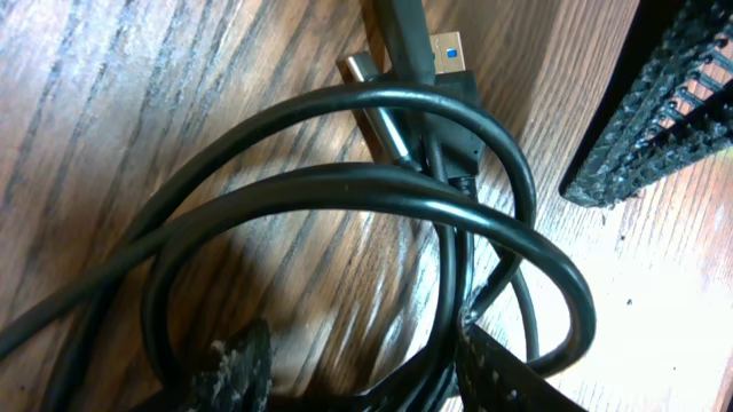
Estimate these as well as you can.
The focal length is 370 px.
1. How long would a straight line from the point at 495,346 to the point at 275,318 be (millimetres)?
56
2. Estimate the camera's range to the point at 418,90. Measure in millimetres.
76
3. Are the camera and the point at 270,299 separated by more than 46 mm?
yes
4. which one is more distant the point at 386,351 or the point at 495,346
point at 386,351
5. The point at 275,318 is how far from the camera (millimetres)?
100
